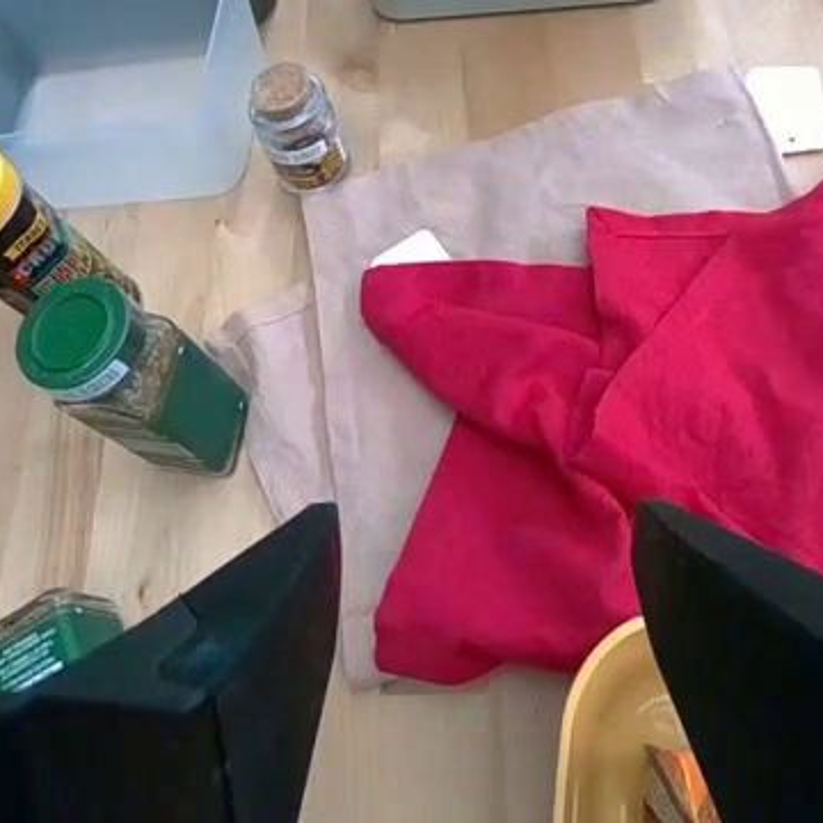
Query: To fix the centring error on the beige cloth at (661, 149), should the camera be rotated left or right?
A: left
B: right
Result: B: right
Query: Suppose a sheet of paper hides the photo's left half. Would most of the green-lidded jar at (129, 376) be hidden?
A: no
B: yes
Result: B: yes
